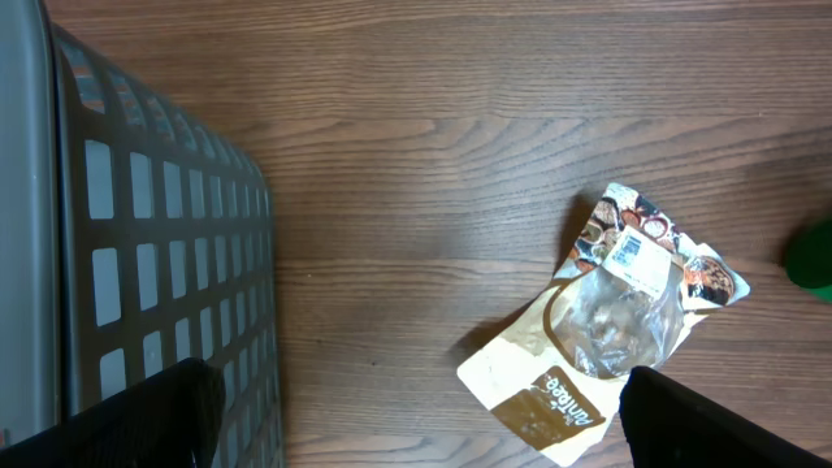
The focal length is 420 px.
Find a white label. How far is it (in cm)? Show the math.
Pixel: (637, 260)
Edge pixels: (614, 246), (668, 278)
Apparent size = √((668 - 614)² + (278 - 246)²) = 63 px
Actual size ≈ 4.8 cm
Depth = focal length · actual size / apparent size = 420 · 4.8 / 63 = 32.0 cm
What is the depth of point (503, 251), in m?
0.372
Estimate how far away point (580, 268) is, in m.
0.347
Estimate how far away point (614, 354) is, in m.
0.328
